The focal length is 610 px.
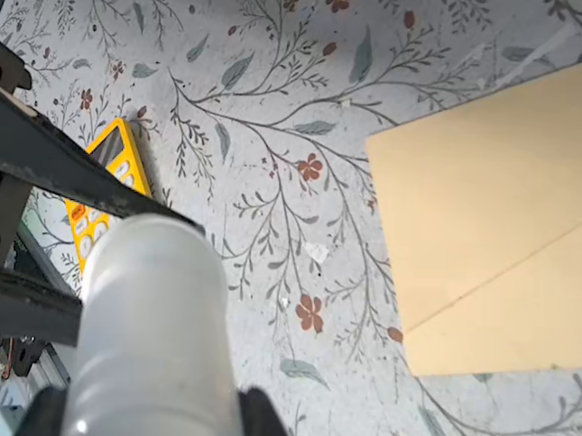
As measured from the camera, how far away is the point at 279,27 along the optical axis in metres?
0.386

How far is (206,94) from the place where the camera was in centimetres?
41.9

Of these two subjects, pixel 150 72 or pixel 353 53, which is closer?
pixel 353 53

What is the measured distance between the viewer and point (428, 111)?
1.066 feet

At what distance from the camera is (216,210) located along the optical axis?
40.2 centimetres

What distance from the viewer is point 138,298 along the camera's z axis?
0.089 meters

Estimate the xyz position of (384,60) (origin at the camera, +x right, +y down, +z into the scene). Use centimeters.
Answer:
(4.9, -8.1, 34.1)

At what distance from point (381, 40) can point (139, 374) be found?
294 mm

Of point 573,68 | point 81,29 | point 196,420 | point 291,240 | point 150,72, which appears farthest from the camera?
point 81,29

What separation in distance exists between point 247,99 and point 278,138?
0.037 metres

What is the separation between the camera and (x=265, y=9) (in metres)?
0.394

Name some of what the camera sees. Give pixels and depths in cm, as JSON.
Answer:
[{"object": "translucent cap", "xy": [151, 371], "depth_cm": 7.9}]

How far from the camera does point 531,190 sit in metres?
0.292

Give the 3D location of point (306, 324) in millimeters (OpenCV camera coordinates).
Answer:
(4, 51, 355)

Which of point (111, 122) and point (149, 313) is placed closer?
point (149, 313)

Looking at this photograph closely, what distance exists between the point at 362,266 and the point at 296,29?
0.460 feet

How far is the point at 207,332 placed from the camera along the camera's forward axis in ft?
0.295

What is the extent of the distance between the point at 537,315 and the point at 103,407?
24.4 centimetres
